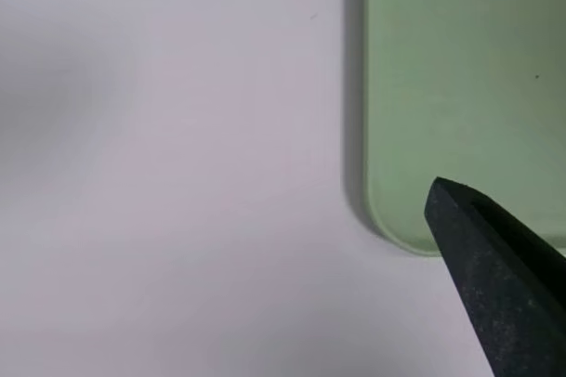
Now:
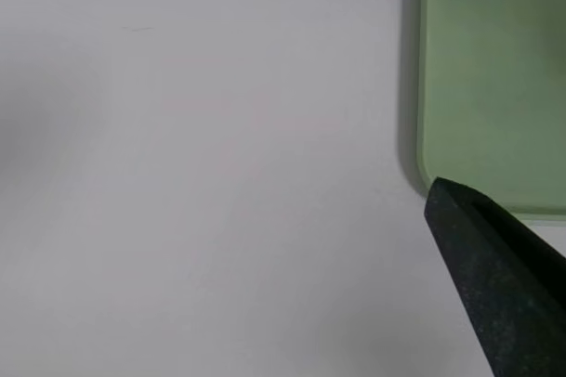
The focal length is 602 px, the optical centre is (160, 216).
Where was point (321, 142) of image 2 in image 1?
[262, 182]
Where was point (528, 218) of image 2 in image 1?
hidden
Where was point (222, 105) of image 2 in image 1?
[154, 148]
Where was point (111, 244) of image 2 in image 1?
[46, 302]
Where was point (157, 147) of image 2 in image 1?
[87, 198]
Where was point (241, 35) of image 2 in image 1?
[170, 71]
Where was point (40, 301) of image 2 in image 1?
out of view
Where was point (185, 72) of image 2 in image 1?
[112, 116]
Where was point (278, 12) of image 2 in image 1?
[209, 42]
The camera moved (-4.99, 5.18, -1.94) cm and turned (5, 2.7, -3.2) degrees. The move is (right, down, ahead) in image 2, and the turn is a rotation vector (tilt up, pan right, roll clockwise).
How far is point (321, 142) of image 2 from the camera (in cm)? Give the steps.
In image 1: (262, 182)
Lens distortion: small
Corrected for the turn = (262, 182) rotated by (-5, -2.7, 3.2) degrees = (233, 240)
Disparity in y = 240 - 142 = 98 px
Pixels from centre = 240 - 216 = 24 px
Depth = (focal length · move down - pixels from centre · move ahead) / disparity = (602 · 5.18 - 24 · (-1.94)) / 98 = (3118.36 - (-46.56)) / 98 = 3164.92 / 98 = 32.3 cm
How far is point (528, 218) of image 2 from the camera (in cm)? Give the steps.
In image 1: hidden, so can't triangulate
Depth ≈ 32.0 cm
